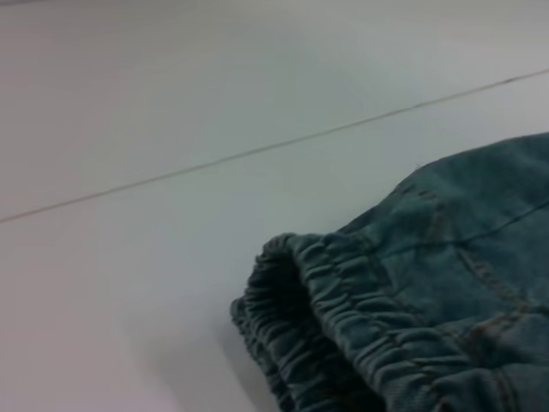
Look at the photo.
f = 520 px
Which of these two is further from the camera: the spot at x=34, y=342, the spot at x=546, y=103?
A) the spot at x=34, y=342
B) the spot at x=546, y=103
B) the spot at x=546, y=103
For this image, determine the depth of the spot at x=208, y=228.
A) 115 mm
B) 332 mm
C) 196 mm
B) 332 mm
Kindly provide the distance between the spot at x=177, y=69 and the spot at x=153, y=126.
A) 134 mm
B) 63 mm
A) 134 mm
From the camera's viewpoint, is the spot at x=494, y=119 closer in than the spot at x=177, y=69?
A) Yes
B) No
A) Yes
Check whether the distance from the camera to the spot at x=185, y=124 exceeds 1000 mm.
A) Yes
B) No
B) No
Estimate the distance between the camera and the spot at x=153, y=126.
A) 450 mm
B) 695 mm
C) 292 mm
A) 450 mm
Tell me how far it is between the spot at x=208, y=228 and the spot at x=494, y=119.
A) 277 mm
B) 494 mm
A) 277 mm
